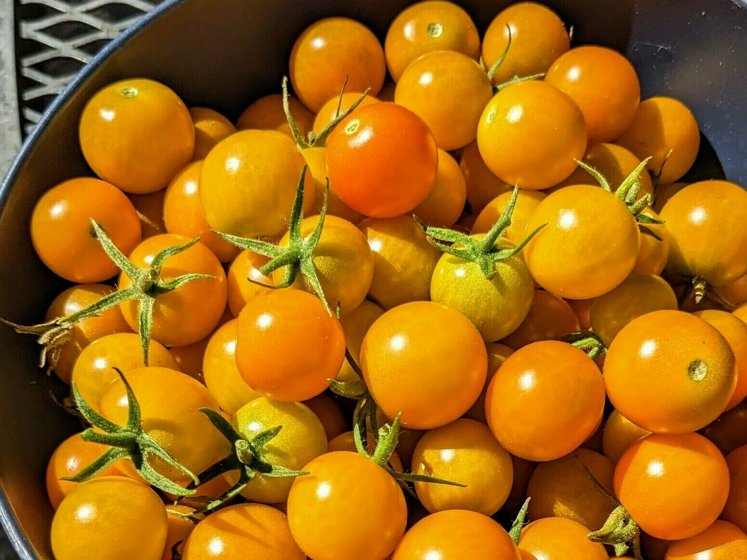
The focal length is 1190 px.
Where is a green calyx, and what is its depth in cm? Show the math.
Location: (291, 250)
Opposite edges: (279, 288), (305, 164)
Span in pixels = sqrt((305 - 279)^2 + (288 - 164)^2) = 127 px
Actual span ≈ 2.4 cm
Depth = focal length * actual span / span in pixels = 1190 * 2.4 / 127 = 22.5 cm
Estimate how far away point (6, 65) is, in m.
0.279
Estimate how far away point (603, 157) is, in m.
0.255
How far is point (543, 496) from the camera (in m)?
0.237
